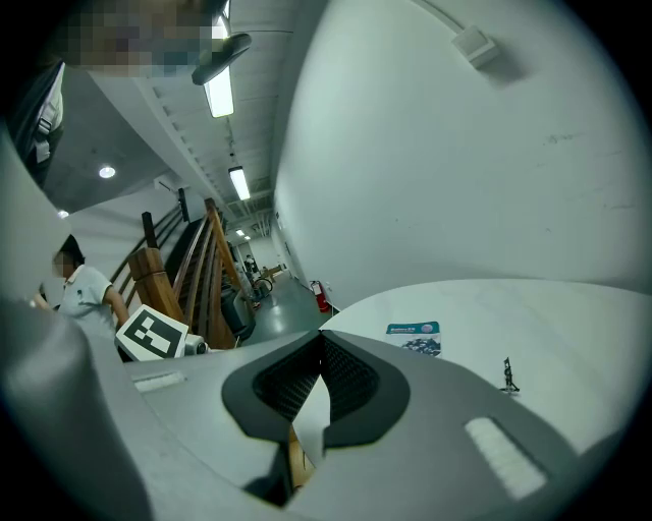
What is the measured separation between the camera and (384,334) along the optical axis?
0.318 meters

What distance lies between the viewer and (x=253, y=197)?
303.7cm

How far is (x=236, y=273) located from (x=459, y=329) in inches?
115.21

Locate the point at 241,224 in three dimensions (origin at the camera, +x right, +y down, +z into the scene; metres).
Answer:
(-2.219, -0.933, 3.752)

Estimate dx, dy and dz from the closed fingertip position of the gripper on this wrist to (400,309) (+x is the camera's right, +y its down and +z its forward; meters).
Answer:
(0.208, 0.082, 0.275)

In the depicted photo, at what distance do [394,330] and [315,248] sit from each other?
1.461m

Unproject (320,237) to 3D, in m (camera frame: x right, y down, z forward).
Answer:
(-0.052, -0.209, 1.456)

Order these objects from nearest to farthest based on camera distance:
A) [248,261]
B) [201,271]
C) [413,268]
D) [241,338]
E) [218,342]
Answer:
[413,268]
[218,342]
[201,271]
[241,338]
[248,261]

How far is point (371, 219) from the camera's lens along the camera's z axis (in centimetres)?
73.0

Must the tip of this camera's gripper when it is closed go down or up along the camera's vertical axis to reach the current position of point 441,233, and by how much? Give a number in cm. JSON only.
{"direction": "up", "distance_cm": 13.8}

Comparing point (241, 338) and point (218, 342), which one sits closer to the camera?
point (218, 342)

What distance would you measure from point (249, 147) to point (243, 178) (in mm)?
459

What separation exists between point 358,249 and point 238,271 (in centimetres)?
270.7

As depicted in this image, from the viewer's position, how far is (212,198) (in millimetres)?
2310

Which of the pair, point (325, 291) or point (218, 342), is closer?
point (218, 342)

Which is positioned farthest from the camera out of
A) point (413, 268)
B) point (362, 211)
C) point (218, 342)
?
point (218, 342)

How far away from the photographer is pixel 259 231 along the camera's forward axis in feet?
13.028

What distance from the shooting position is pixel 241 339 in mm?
1803

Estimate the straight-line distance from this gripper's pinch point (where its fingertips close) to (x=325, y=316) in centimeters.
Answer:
198.9

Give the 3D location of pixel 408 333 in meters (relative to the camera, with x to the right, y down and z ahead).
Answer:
(0.177, 0.159, 0.292)

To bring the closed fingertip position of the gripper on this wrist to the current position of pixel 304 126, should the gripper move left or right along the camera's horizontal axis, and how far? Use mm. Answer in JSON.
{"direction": "left", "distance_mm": 151}

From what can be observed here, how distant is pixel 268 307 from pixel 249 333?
3.179ft

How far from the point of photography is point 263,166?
2368 millimetres

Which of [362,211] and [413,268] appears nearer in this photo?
[413,268]

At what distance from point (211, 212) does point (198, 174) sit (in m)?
0.818

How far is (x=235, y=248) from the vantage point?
377.3 centimetres

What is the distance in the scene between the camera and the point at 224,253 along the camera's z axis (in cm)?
239.8
